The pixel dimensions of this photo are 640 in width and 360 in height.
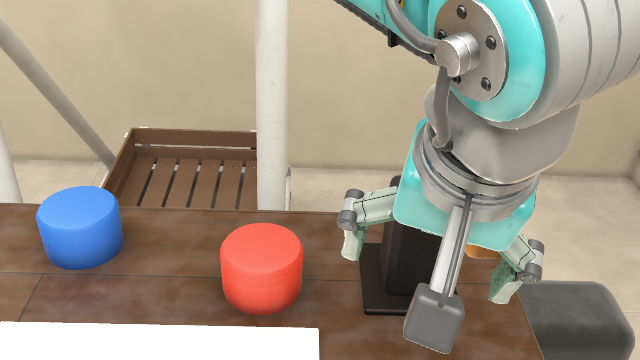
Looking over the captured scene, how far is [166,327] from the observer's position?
27.35 inches

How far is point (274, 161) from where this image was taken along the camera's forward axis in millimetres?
1122

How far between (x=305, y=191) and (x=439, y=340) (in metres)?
1.99

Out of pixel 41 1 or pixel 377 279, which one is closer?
pixel 377 279

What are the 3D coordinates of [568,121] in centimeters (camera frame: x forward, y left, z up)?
(28.5, -11.6, 2.7)

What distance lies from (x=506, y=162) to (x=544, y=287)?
132.6 cm

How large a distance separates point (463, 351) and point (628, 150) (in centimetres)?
201.8

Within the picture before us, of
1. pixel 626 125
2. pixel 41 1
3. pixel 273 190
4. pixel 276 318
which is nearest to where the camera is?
pixel 276 318

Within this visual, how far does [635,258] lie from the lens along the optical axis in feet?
6.68

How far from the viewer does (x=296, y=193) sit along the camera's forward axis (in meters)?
2.26

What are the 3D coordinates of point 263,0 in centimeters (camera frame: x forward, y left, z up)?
(95.8, 8.9, 28.3)

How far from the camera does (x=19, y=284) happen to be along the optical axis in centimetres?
74.8

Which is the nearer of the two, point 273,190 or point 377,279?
point 377,279

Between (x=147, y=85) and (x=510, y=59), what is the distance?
6.956 feet

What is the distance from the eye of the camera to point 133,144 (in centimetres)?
189.1

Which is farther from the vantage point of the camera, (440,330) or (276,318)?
(276,318)

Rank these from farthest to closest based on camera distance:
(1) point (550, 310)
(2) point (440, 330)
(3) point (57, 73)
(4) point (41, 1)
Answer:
(3) point (57, 73), (4) point (41, 1), (1) point (550, 310), (2) point (440, 330)

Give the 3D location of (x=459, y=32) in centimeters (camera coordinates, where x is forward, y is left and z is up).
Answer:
(23.9, -5.5, 5.8)

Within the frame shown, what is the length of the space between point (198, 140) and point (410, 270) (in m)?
1.30

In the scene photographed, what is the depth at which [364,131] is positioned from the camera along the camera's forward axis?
2323mm

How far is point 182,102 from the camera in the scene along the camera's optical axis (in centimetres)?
224.3

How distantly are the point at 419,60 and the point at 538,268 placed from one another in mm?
1853

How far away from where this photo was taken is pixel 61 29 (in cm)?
208.3
